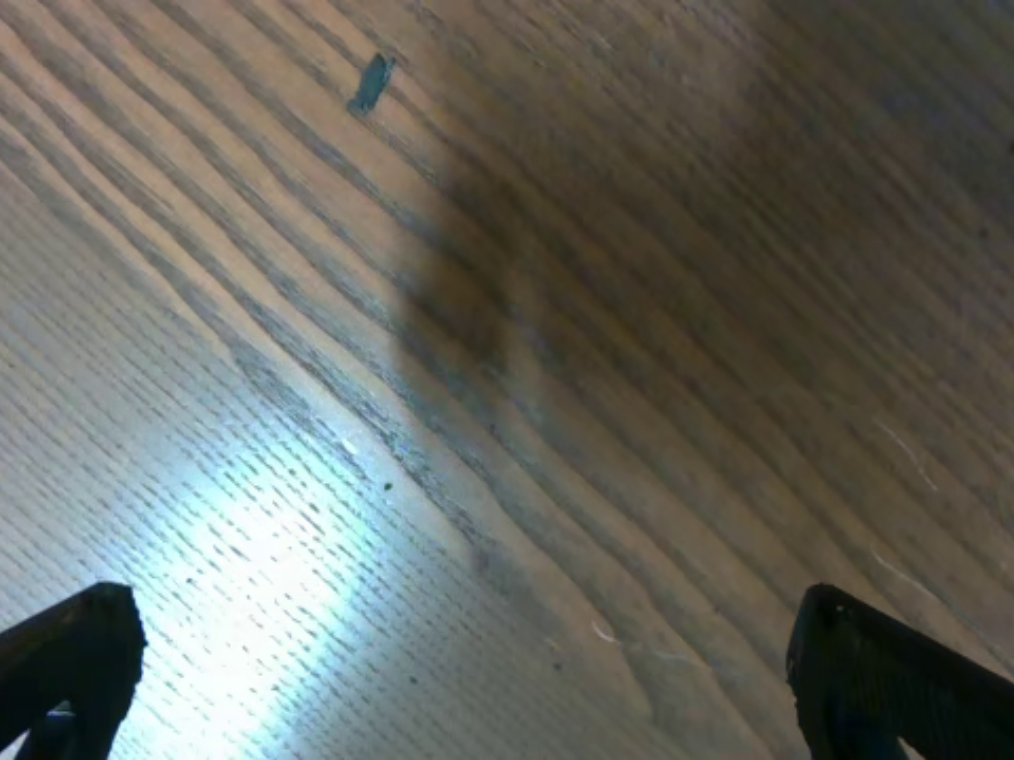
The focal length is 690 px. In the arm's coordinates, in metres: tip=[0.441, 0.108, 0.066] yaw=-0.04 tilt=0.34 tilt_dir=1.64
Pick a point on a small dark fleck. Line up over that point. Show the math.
Small dark fleck: pixel (374, 77)
Going straight down, the gripper lands at: (460, 476)
Offset right in the image: about -0.021 m
Offset up in the image: about 0.098 m
Image right, in the arm's axes = (cos(yaw), sin(yaw)) = (cos(-0.04), sin(-0.04)) = (0.999, -0.040)
Image up, in the arm's axes = (-sin(yaw), cos(yaw)) = (0.040, 0.999)
Move = offset right * image right + offset up * image up = -0.021 * (0.999, -0.040) + 0.098 * (0.040, 0.999) = (-0.017, 0.099) m
Goal = tip + move = (0.441, 0.108) + (-0.017, 0.099) = (0.424, 0.207) m
Distance to move = sqrt((-0.017)^2 + 0.099^2) = 0.100 m
Already lined up (within 0.02 m)? 0.100 >= 0.02, so no
